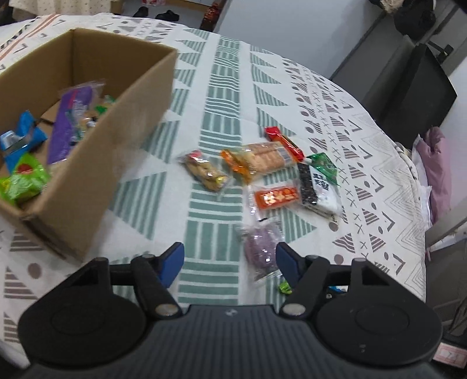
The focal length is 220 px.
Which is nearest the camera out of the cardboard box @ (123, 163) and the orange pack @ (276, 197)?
It looks like the cardboard box is nearer.
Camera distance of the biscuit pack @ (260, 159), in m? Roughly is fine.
Looks like 0.24 m.
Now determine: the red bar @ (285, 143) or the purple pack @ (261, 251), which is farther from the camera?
The more distant is the red bar.
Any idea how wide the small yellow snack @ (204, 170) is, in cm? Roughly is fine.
Probably around 2 cm.
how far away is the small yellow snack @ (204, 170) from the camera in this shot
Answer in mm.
It's about 222 mm away.
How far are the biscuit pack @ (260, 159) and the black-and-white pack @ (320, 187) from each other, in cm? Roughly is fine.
8 cm or so.
